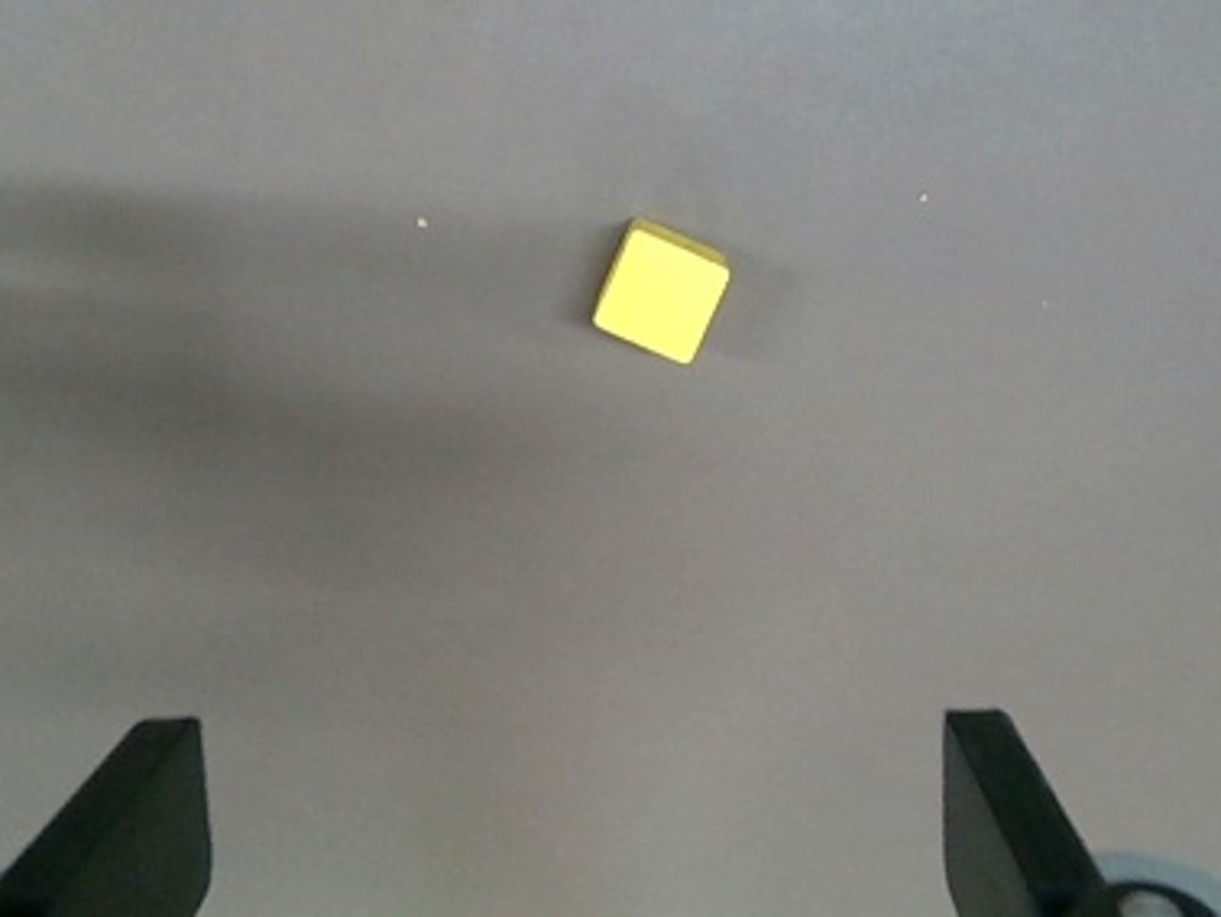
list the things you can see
yellow block, two dark gripper fingers, grey surface, a few tiny specks

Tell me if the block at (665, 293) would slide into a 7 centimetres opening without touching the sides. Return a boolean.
true

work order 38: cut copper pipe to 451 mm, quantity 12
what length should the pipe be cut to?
451 mm

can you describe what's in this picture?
a yellow block sits on a plain grey surface, with two dark gripper fingers poking in from the bottom corners.

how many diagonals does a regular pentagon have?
five

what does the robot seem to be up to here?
it looks like the gripper is open and getting ready to pick something up.

